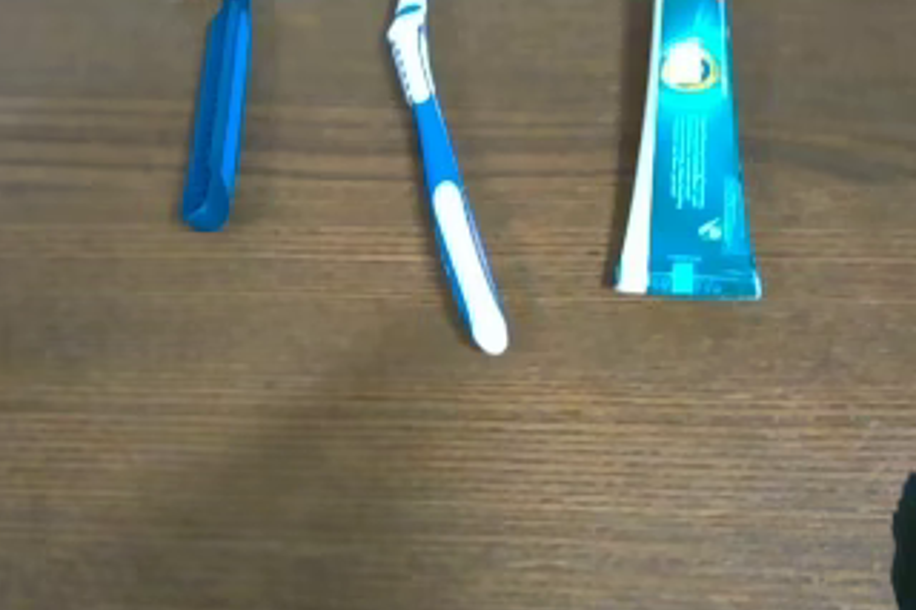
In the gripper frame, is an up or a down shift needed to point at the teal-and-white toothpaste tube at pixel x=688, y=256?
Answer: down
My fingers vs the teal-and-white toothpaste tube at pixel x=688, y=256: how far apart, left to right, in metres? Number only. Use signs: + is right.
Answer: +0.073
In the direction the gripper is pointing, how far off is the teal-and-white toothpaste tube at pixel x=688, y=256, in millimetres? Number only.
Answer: 143
